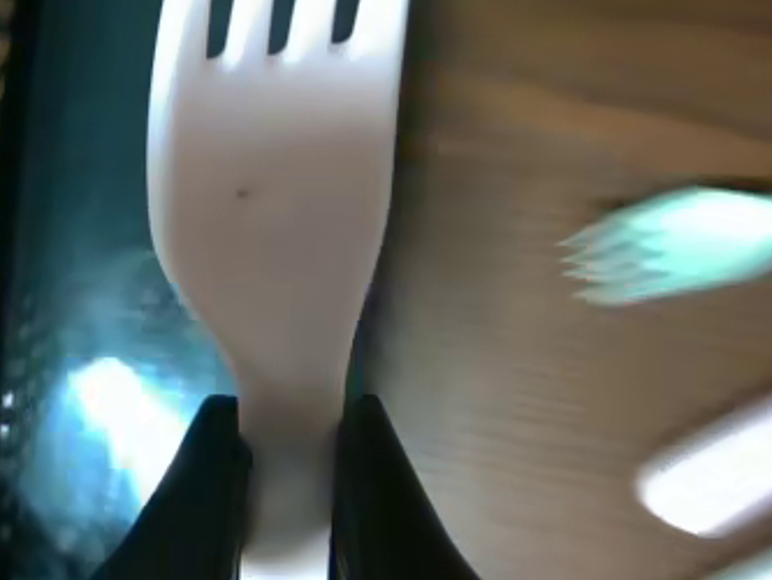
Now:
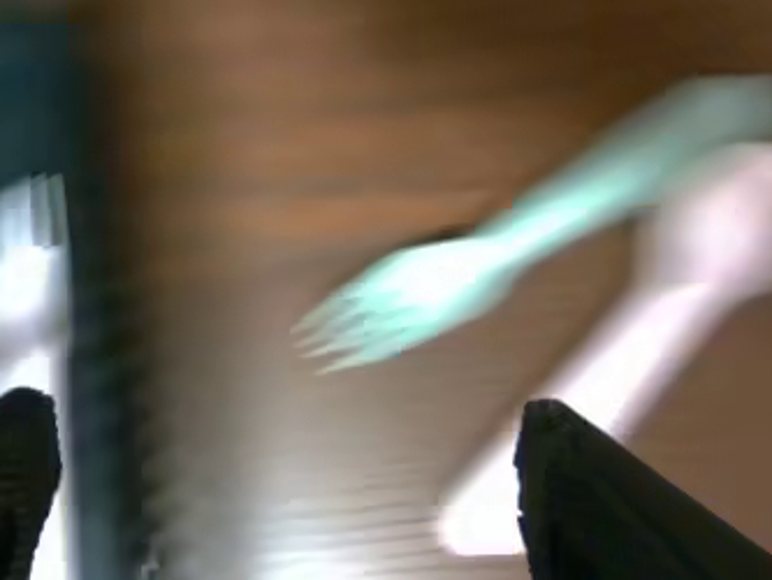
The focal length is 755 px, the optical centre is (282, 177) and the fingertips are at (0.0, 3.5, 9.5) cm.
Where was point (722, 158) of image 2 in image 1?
out of view
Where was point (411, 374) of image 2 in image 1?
[658, 324]
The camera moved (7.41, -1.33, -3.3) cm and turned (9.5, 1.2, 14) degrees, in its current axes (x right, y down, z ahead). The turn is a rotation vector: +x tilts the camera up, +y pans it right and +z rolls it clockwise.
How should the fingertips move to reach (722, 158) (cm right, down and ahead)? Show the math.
Same point in image 1: out of view, so can't triangulate
Estimated depth ~ 24.1 cm
Right of the camera ~ 14.2 cm
Down from the camera ~ -0.6 cm
Offset = (right, down, depth) - fingertips = (14.2, -0.6, 24.1) - (0.0, 3.5, 9.5) = (14.2, -4.1, 14.6) cm
Is that point where the fingertips would close? no
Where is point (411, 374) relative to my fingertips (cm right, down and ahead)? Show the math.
Same point in image 1: (658, 324)
Lens distortion: small
Corrected for the turn = (658, 324) rotated by (-9.5, -1.2, -14) degrees = (692, 358)
Shift in x = 692 - 411 = 281 px
Pixels from centre = 692 - 282 = 410 px
Depth = (focal length * move right - pixels from centre * move ahead) / shift = (755 * 7.41 - 410 * (-3.3)) / 281 = (5594.55 - (-1353)) / 281 = 6947.55 / 281 = 24.7 cm
Right of the camera = (x - centre x) * depth / focal length = (411 - 282) * 24.7 / 755 = 4.2 cm
Down from the camera = (y - centre y) * depth / focal length = (374 - 177) * 24.7 / 755 = 6.4 cm
Offset = (right, down, depth) - fingertips = (4.2, 6.4, 24.7) - (0.0, 3.5, 9.5) = (4.2, 2.9, 15.2) cm
Is that point where the fingertips would close? no
